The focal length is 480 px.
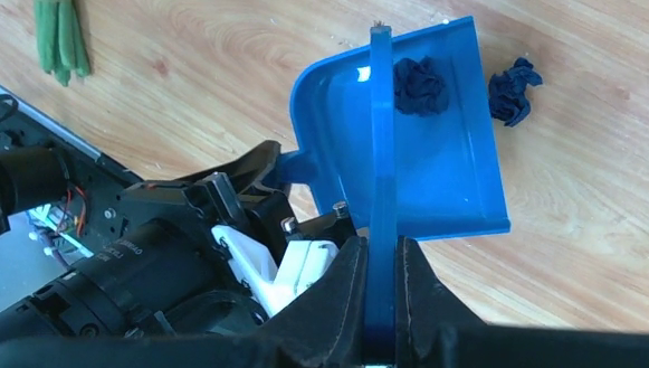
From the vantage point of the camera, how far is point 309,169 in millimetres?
296

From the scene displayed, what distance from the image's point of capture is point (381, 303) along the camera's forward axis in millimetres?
96

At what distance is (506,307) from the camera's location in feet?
1.154

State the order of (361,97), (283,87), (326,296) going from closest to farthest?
1. (326,296)
2. (361,97)
3. (283,87)

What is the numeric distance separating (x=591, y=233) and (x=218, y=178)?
0.835 ft

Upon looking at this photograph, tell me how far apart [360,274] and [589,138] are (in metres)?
0.254

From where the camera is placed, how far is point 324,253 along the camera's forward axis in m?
0.145

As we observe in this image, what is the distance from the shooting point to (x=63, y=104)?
0.523m

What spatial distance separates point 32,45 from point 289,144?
0.309 meters

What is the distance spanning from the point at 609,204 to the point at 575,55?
3.94 inches

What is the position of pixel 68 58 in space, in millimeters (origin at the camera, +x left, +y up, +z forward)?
(233, 115, 467)

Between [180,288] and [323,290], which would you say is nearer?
[323,290]

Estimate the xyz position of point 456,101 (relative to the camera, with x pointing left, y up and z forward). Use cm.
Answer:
(-7.3, 4.5, 25.8)

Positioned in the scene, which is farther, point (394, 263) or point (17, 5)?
point (17, 5)

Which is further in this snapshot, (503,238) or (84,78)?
(84,78)

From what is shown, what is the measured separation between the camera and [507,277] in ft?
1.132

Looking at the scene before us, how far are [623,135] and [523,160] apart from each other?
0.211ft

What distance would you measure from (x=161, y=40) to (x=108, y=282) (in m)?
0.303

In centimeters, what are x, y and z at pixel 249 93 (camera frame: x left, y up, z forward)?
(6.1, 7.5, 41.1)

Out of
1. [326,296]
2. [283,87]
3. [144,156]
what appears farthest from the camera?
[144,156]

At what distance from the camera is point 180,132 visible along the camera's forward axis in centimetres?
45.8

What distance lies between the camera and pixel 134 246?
0.205 metres

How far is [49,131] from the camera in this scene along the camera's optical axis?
53.7 centimetres
